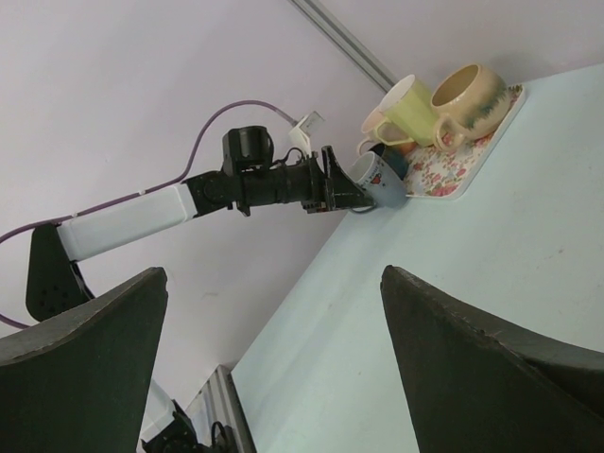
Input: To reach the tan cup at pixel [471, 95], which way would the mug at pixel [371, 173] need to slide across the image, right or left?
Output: right
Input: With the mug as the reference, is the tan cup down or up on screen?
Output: up
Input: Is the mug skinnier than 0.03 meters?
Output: no
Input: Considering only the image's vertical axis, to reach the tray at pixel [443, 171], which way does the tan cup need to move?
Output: down
